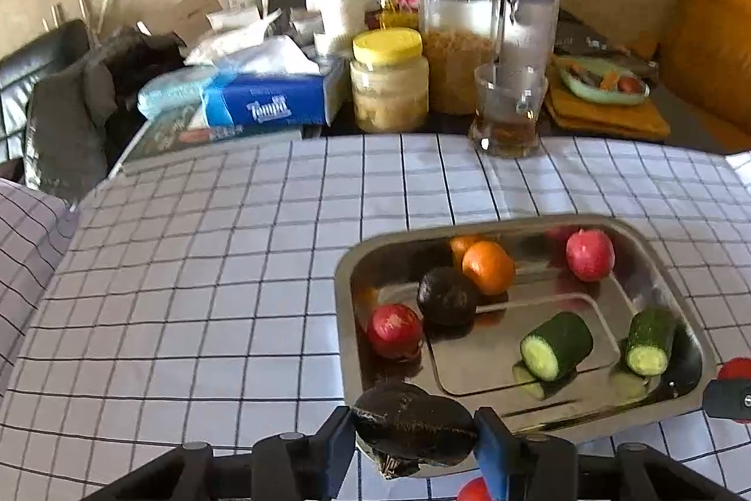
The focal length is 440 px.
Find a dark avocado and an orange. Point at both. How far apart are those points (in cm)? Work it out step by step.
Dark avocado: at (448, 297), depth ≈ 30.8 cm
Orange: at (488, 265), depth ≈ 31.6 cm
Offset in the image plane ≈ 3.8 cm
Depth offset = 31.6 - 30.8 = 0.8 cm
Distance = √(offset in the image plane² + depth offset²) = √(3.8² + 0.8²) = 3.9 cm
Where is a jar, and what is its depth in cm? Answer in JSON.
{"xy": [389, 69], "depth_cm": 41.9}
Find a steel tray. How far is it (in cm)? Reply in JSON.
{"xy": [468, 369], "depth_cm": 30.2}
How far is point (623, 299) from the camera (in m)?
0.338
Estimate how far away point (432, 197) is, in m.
0.415
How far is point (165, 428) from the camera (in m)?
0.269
